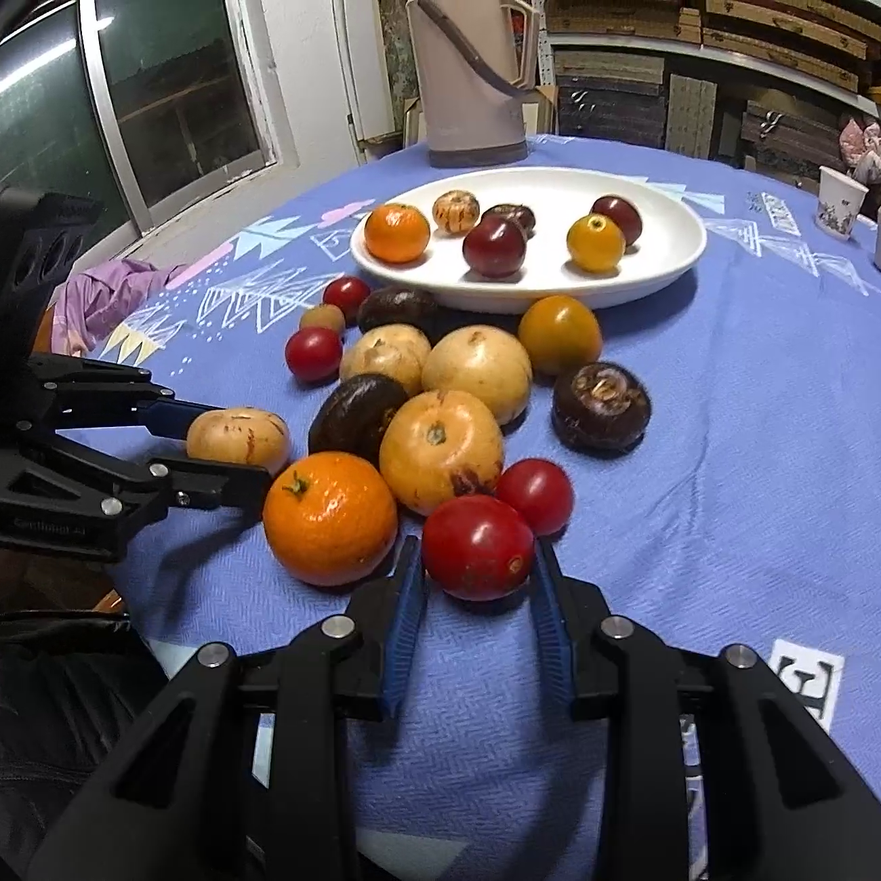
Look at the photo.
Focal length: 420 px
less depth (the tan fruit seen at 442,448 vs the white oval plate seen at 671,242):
the tan fruit
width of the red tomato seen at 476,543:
30 millimetres
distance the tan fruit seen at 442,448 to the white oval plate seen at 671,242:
244 millimetres
